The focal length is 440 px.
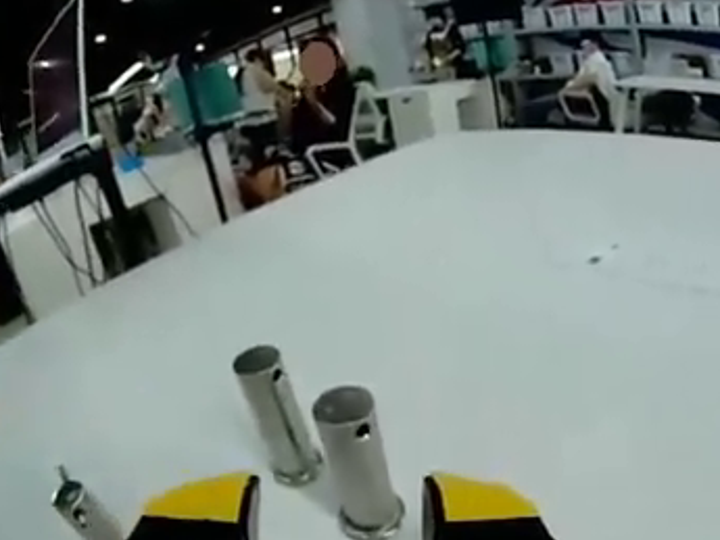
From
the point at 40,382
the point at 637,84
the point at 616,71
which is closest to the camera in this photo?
the point at 40,382

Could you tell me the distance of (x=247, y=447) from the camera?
20.3cm

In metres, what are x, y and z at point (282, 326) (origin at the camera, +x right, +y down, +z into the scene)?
(-0.055, 0.040, 0.311)

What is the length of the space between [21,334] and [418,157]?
677mm

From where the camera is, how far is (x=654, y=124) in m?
2.961

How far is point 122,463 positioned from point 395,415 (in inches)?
5.90

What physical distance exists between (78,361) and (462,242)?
350 millimetres

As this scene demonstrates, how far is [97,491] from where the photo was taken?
7.05 inches

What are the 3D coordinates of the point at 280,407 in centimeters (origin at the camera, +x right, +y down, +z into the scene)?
(-3.0, 5.3, 16.3)

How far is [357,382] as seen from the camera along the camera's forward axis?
239 mm

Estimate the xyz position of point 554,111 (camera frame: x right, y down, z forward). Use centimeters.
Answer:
(205.5, -165.1, 411.4)

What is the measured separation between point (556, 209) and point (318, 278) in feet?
0.833

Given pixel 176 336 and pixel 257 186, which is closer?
pixel 176 336

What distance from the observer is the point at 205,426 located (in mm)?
222

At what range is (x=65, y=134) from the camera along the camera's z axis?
0.545m

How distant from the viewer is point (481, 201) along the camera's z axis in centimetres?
48.6

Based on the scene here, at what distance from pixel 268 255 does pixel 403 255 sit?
149 millimetres

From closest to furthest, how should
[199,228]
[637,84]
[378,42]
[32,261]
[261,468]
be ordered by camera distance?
[261,468], [32,261], [199,228], [637,84], [378,42]

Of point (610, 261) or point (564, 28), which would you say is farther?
point (564, 28)

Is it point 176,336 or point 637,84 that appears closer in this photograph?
point 176,336

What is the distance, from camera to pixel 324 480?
178 millimetres

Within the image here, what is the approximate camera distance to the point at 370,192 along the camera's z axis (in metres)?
0.604

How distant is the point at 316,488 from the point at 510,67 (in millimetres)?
4199
